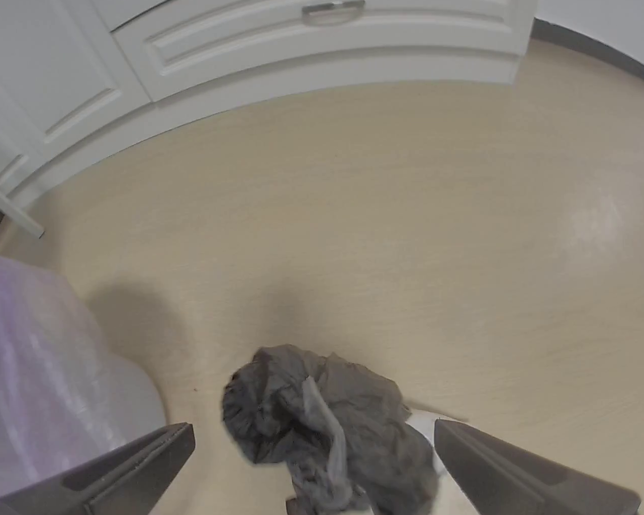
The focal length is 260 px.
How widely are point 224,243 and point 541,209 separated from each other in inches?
17.03

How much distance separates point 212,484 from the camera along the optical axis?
7.22 inches

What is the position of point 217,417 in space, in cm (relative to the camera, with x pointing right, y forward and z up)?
(-10.5, 22.1, -15.8)

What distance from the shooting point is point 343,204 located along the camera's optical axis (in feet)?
1.107

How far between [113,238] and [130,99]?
0.328m

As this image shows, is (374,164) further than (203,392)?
Yes

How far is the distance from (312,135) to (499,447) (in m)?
0.463

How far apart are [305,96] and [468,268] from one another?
468 millimetres

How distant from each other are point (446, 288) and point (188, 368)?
29.5 cm

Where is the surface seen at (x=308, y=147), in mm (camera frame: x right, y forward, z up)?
(-20, 414, 178)

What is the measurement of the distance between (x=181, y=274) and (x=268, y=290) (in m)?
0.131

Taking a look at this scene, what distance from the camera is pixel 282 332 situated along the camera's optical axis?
260 mm

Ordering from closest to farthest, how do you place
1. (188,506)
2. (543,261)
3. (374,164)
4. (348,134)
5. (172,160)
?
1. (188,506)
2. (543,261)
3. (374,164)
4. (348,134)
5. (172,160)

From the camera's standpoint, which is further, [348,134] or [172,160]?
[172,160]

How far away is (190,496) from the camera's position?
17.7 cm

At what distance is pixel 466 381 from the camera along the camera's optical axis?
20.9 cm

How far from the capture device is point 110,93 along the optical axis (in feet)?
1.401

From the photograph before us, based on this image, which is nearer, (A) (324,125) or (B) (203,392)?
(B) (203,392)

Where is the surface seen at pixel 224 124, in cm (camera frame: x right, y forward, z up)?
(-20.1, 51.1, 28.7)

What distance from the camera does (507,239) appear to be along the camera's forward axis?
28.1 cm

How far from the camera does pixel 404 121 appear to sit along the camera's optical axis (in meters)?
0.423

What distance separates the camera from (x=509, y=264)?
0.868 ft

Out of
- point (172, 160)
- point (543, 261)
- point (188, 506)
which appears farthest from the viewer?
point (172, 160)
